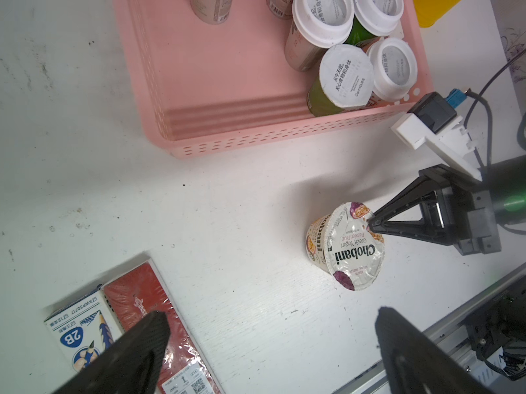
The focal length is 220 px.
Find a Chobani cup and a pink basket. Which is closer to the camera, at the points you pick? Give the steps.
Chobani cup: at (346, 251), depth: about 24.2 cm
Pink basket: at (219, 91), depth: about 28.1 cm
Comparison: 24.2 < 28.1
Closer to the camera: Chobani cup
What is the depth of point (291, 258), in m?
0.294
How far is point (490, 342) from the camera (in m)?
0.376
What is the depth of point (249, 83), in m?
0.294
